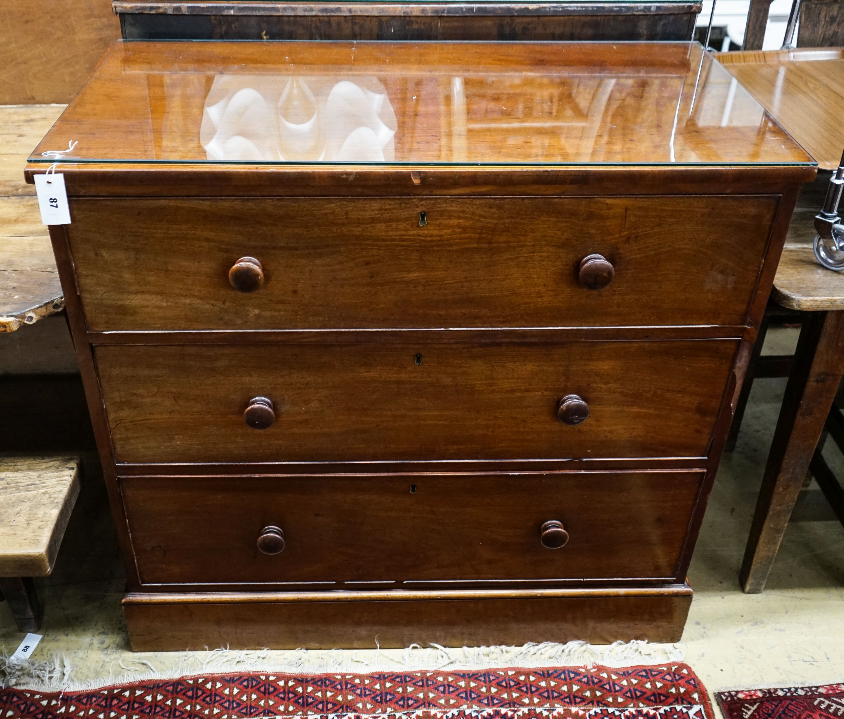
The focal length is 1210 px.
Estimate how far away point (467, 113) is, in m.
1.654
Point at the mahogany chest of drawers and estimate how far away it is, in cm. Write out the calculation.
Position in the image: (411, 332)
Endpoints: (80, 361), (765, 296)
Apparent size = sqrt((765 - 80)**2 + (361 - 296)**2) = 688 px
Actual size ~ 98.0 cm
Depth = focal length * actual size / apparent size = 1210 * 98.0 / 688 = 172.4 cm
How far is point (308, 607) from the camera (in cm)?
197.5
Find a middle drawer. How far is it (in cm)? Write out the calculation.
Position in the image: (414, 400)
Endpoints: (105, 405), (718, 395)
Apparent size = sqrt((718 - 105)**2 + (405 - 395)**2) = 613 px
Actual size ~ 89.0 cm
Depth = focal length * actual size / apparent size = 1210 * 89.0 / 613 = 175.7 cm
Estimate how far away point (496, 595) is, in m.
1.972
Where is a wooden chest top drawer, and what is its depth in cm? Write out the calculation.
Position in the image: (416, 262)
Endpoints: (77, 267), (760, 257)
Apparent size = sqrt((760 - 77)**2 + (267 - 257)**2) = 683 px
Actual size ~ 91.9 cm
Depth = focal length * actual size / apparent size = 1210 * 91.9 / 683 = 162.8 cm
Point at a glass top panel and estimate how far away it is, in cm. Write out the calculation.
Position in the image: (414, 106)
Endpoints: (72, 106), (810, 159)
Apparent size = sqrt((810 - 72)**2 + (159 - 106)**2) = 740 px
Actual size ~ 102.0 cm
Depth = focal length * actual size / apparent size = 1210 * 102.0 / 740 = 166.8 cm
